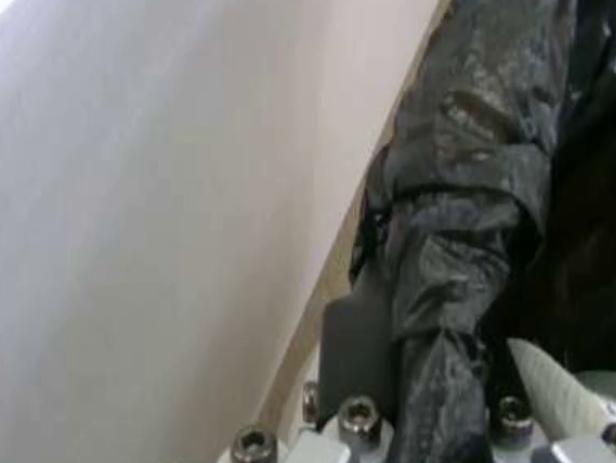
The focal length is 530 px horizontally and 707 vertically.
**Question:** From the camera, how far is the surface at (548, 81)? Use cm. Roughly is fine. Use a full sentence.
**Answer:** Looking through the camera, the surface at (548, 81) is about 12 centimetres away.

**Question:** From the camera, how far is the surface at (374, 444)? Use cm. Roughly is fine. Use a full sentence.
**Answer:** Looking through the camera, the surface at (374, 444) is about 10 centimetres away.

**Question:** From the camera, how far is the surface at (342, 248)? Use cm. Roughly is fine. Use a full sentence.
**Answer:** Looking through the camera, the surface at (342, 248) is about 56 centimetres away.

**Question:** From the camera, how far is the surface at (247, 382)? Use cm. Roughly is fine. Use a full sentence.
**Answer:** Looking through the camera, the surface at (247, 382) is about 45 centimetres away.

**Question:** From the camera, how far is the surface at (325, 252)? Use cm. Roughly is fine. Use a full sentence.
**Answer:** Looking through the camera, the surface at (325, 252) is about 53 centimetres away.

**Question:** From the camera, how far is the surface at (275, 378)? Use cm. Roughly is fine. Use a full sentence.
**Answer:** Looking through the camera, the surface at (275, 378) is about 50 centimetres away.

